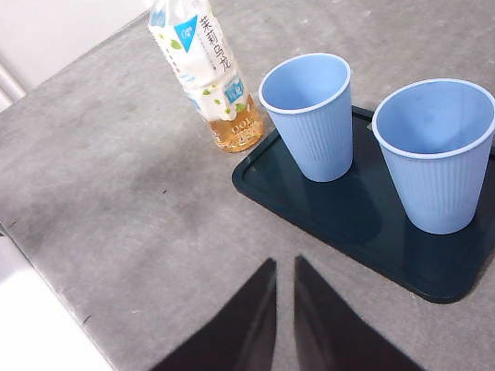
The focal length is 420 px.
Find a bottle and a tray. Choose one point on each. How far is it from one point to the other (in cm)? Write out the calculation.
Bottle: pixel (185, 27), depth ≈ 36.5 cm
Tray: pixel (355, 211), depth ≈ 38.4 cm
Difference in the image plane ≈ 22.4 cm
Depth difference = 38.4 - 36.5 = 1.9 cm
Straight-line distance = sqrt(difference in the image plane^2 + depth difference^2) = sqrt(22.4^2 + 1.9^2) = 22.5 cm
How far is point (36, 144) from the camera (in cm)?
64.6
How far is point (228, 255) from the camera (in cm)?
39.8
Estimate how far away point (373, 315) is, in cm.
32.0
